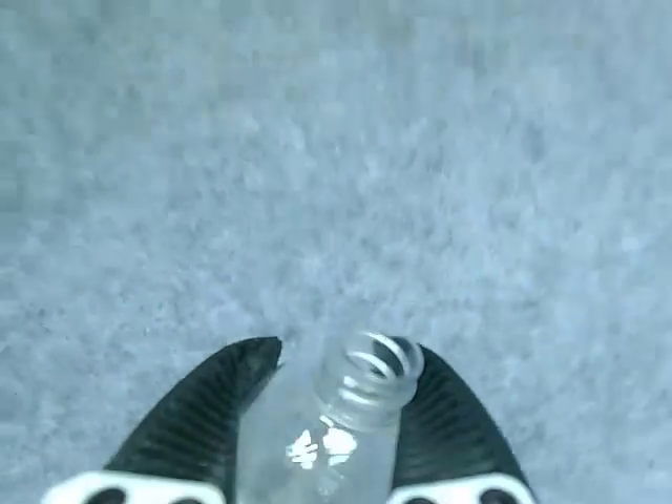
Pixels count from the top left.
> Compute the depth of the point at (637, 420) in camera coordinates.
That's 175 millimeters.
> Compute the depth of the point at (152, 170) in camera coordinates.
That's 149 millimeters.
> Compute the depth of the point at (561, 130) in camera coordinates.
That's 152 millimeters.
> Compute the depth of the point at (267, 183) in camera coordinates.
That's 151 millimeters.
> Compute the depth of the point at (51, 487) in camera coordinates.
That's 166 millimeters.
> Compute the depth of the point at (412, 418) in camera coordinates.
That's 97 millimeters.
